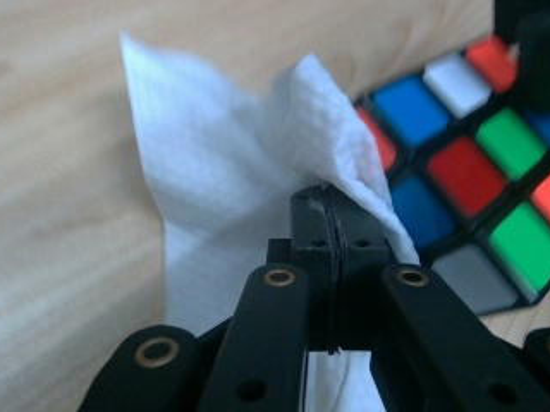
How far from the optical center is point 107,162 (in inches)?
4.77

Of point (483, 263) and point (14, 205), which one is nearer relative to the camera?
point (483, 263)

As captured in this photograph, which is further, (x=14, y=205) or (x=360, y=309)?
(x=14, y=205)

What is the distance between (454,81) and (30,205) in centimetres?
12.2

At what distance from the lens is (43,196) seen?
0.368 ft

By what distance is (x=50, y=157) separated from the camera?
11.8cm

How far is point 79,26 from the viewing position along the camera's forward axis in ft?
0.459

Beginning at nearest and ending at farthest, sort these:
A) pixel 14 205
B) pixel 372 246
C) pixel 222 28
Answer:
pixel 372 246, pixel 14 205, pixel 222 28

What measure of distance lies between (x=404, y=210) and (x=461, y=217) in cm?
1.2

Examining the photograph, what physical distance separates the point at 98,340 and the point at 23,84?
88 mm

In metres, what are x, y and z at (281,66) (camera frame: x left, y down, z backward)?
(-0.003, -0.058, -0.155)

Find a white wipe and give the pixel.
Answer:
[217, 162]

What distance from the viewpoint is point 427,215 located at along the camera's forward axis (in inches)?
3.21

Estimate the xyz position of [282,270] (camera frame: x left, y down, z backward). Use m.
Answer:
(-0.001, 0.011, -0.063)

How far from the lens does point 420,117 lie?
8.8 cm

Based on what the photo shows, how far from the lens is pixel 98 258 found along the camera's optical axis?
0.109 m

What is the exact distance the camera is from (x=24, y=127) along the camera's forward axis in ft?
0.392
